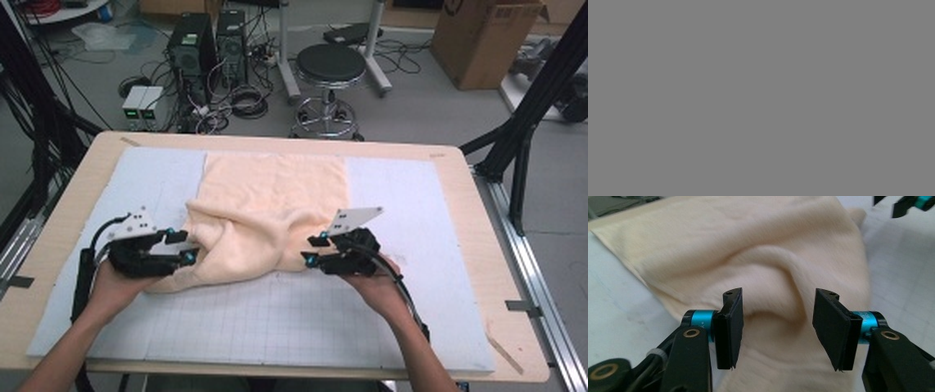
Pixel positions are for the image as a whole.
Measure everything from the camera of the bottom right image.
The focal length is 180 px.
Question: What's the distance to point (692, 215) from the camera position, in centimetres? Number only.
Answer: 31.4

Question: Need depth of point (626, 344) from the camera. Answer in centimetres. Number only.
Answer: 16.2

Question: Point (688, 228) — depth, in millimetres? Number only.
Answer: 288

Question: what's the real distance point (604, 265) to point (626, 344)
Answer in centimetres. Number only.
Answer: 13.0

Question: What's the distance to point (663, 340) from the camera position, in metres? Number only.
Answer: 0.166

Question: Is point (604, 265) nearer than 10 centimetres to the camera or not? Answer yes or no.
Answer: no

